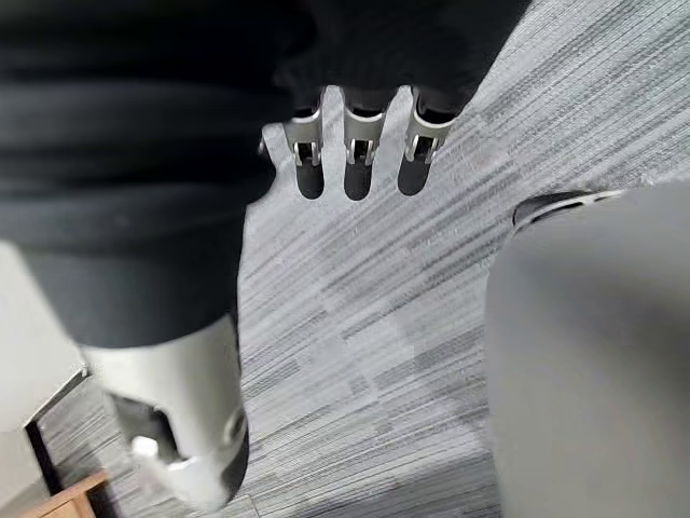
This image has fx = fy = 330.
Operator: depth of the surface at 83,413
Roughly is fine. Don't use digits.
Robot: Thirty-seven inches.
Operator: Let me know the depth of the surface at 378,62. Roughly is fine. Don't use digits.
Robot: Three inches.
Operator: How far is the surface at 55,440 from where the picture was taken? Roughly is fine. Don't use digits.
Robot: Forty inches.
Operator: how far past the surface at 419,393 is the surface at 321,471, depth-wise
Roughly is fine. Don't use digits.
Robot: Four inches.
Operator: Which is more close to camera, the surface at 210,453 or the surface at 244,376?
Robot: The surface at 210,453.
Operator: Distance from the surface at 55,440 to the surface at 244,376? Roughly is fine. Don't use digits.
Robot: Thirty inches.
